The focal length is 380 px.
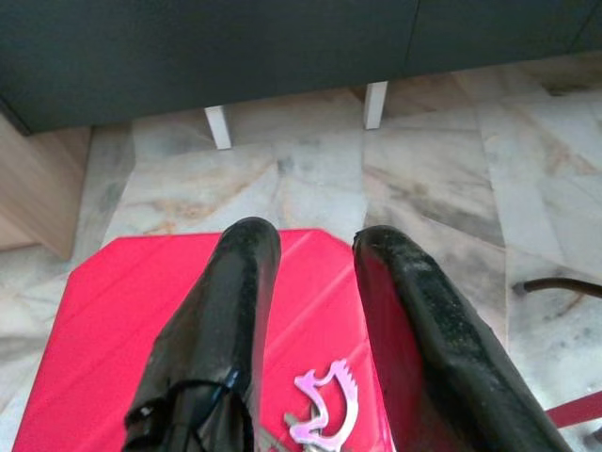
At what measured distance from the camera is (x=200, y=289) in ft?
0.21

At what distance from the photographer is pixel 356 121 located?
106.5 cm

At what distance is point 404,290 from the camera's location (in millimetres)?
65

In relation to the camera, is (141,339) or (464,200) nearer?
(141,339)

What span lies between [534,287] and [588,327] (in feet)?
0.43

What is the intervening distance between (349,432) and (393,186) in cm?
74.4

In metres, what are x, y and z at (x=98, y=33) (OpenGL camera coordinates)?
(-0.328, 0.309, -0.628)

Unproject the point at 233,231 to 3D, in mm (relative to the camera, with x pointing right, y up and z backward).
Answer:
(-14, -2, -83)

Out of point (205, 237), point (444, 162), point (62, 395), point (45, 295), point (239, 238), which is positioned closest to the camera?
point (239, 238)

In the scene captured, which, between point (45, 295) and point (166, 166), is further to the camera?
point (166, 166)

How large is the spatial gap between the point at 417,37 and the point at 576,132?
23.44 inches

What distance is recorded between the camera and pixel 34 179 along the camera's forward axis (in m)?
0.78

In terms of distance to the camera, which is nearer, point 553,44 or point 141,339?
point 141,339

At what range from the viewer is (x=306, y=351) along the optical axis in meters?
0.29

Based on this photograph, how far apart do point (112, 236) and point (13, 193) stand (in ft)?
0.72

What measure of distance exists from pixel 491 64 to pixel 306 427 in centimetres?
85.3

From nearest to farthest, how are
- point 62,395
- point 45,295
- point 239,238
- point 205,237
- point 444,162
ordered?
point 239,238, point 62,395, point 205,237, point 45,295, point 444,162

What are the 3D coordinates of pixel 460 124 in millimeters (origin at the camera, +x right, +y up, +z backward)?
(448, 264, -1042)

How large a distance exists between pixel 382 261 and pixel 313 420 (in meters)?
0.23

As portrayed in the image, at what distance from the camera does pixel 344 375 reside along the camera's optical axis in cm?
27.6

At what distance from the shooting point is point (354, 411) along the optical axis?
0.856 feet

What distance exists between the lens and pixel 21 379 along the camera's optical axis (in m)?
0.72

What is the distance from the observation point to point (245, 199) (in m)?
0.93
